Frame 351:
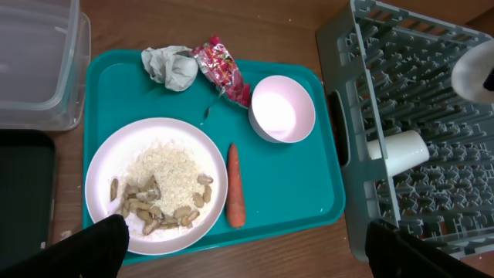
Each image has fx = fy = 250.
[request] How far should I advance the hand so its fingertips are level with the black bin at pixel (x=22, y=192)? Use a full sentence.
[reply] Projected onto the approach axis, the distance from the fingertips to the black bin at pixel (x=22, y=192) comes to 17.3 cm.
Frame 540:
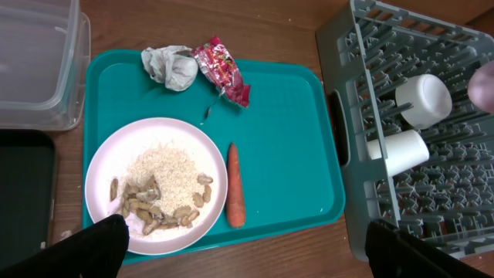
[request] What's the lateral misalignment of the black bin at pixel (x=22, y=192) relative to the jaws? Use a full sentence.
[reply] The arm's lateral step to align the jaws with the black bin at pixel (x=22, y=192) is 27.5 cm left.
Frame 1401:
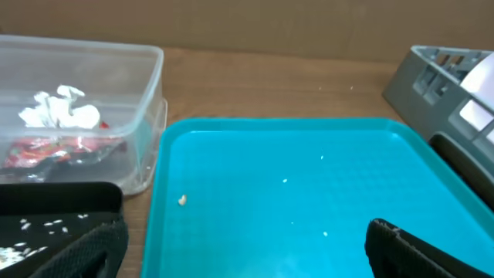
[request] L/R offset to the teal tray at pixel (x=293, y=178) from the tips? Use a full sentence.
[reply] The TCP must translate sideways to align with the teal tray at pixel (x=293, y=178), by 6.2 cm right.
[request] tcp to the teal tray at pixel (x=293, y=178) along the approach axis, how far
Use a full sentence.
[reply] The forward offset of the teal tray at pixel (x=293, y=178) from the gripper's fingertips along the approach axis is 20.9 cm.
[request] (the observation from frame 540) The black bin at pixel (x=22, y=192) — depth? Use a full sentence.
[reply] The black bin at pixel (x=22, y=192) is at a depth of 30.4 cm.
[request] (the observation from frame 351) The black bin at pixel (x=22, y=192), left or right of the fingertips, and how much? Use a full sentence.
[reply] Seen from the wrist camera, the black bin at pixel (x=22, y=192) is offset from the fingertips by 27.5 cm left.
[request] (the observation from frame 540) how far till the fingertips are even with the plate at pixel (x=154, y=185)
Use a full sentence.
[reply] Along the tool axis, the plate at pixel (x=154, y=185) sits beyond the tool tip by 20.8 cm.
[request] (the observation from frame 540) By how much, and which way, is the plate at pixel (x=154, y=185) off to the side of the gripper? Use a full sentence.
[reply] Compared with the fingertips, the plate at pixel (x=154, y=185) sits off to the side by 12.7 cm left.
